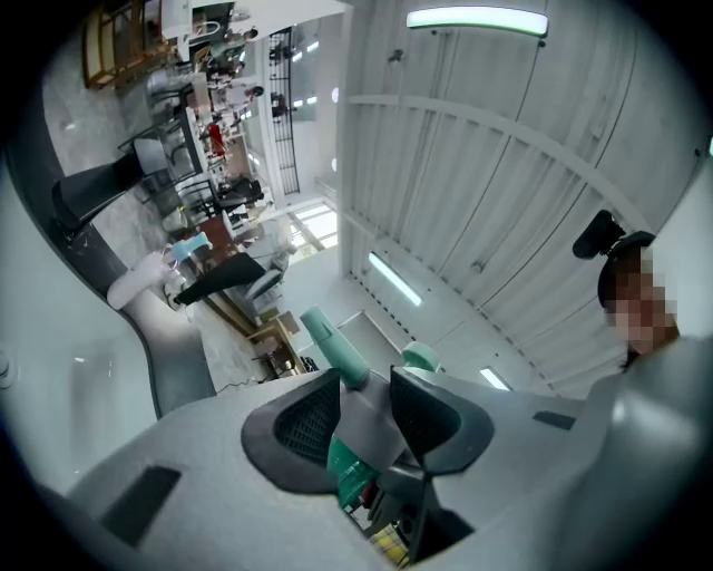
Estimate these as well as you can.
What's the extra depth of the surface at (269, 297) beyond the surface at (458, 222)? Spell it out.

Two hundred three centimetres.

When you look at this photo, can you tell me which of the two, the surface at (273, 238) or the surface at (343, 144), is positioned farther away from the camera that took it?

The surface at (343, 144).

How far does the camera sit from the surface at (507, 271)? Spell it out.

One hundred forty-nine centimetres.

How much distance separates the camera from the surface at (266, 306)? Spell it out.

Three hundred eighty-nine centimetres.

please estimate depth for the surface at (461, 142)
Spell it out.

One hundred twenty-one centimetres.

